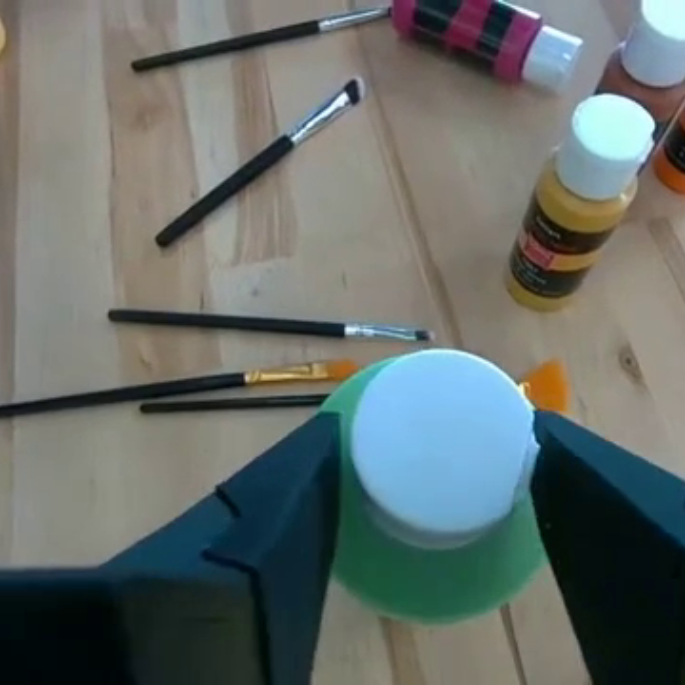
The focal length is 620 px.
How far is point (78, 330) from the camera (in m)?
0.27
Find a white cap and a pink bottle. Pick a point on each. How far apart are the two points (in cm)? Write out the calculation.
White cap: pixel (444, 448), depth ≈ 9.7 cm
Pink bottle: pixel (488, 31), depth ≈ 31.1 cm
Difference in the image plane ≈ 17.6 cm
Depth difference = 31.1 - 9.7 = 21.4 cm
Total distance = sqrt(difference in the image plane^2 + depth difference^2) = sqrt(17.6^2 + 21.4^2) = 27.7 cm
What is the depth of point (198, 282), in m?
0.28
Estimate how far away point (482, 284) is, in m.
0.28
